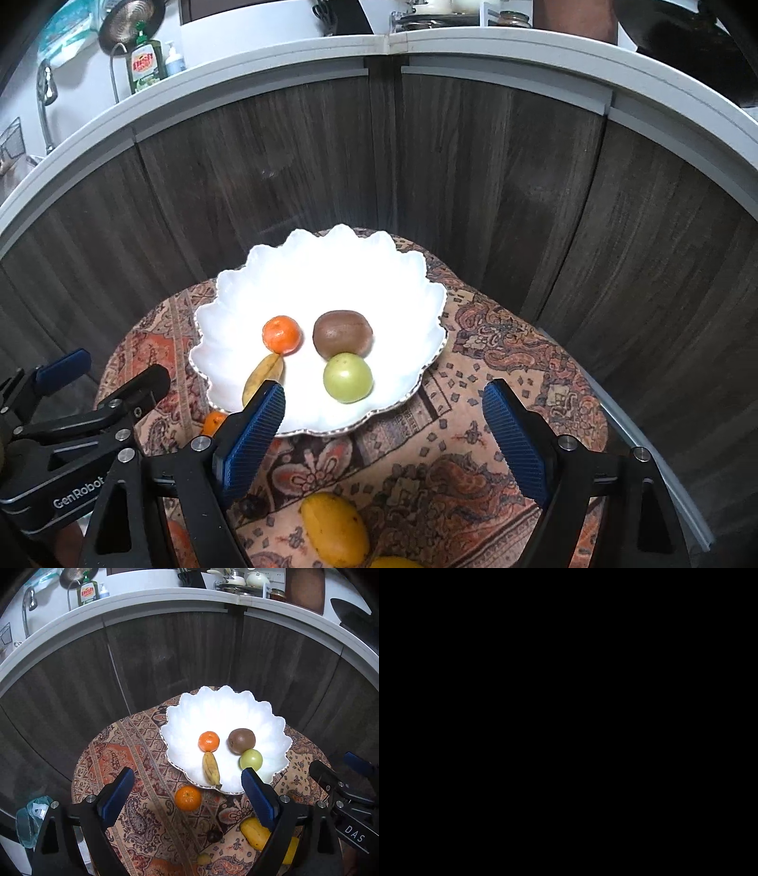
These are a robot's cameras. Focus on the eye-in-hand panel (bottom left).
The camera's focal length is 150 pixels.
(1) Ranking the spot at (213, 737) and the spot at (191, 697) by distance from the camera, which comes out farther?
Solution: The spot at (191, 697)
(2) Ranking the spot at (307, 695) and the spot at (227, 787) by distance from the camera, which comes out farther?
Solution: The spot at (307, 695)
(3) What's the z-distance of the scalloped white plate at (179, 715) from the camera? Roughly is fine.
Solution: Around 341 millimetres
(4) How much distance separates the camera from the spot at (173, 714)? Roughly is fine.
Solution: Around 329 millimetres
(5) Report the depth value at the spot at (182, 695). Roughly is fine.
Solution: Around 354 millimetres
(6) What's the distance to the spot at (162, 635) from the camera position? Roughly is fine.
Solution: Around 345 millimetres
